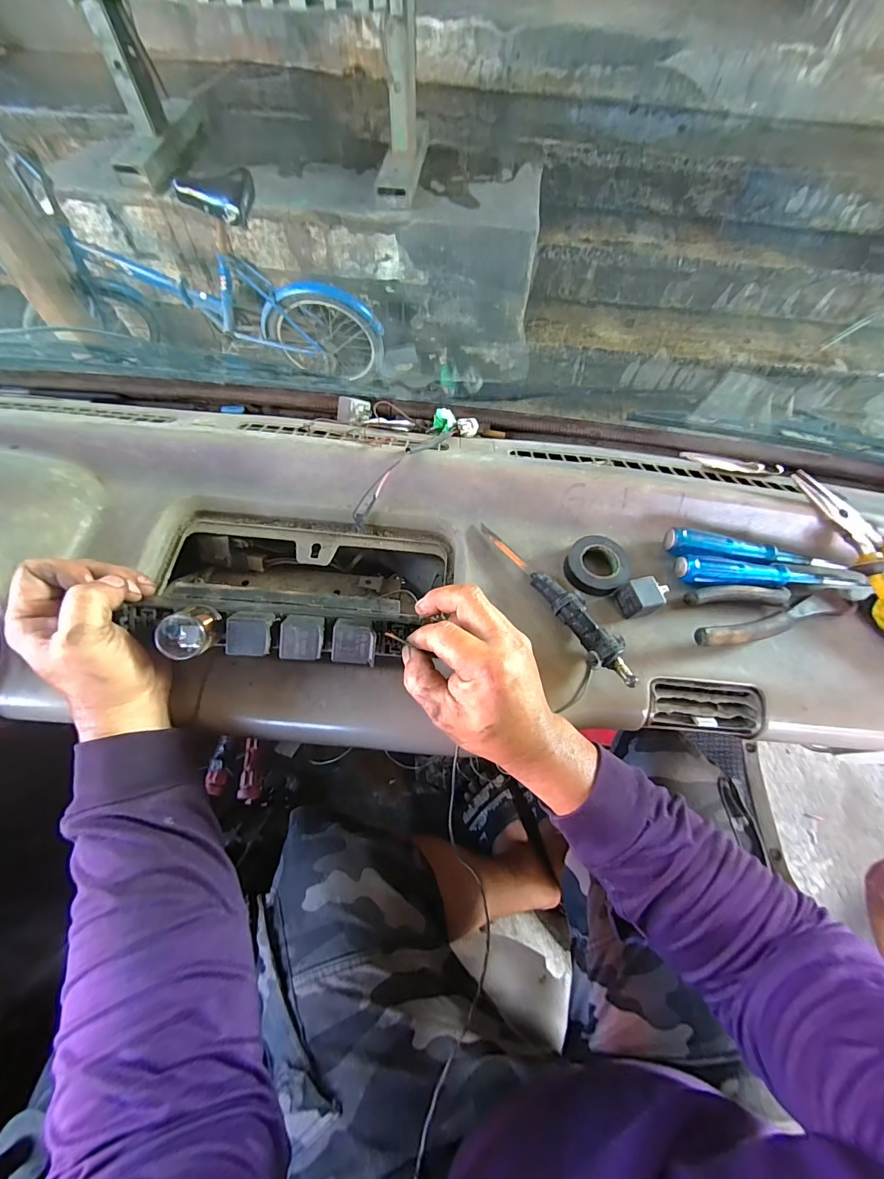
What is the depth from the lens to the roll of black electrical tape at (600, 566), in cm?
41.8
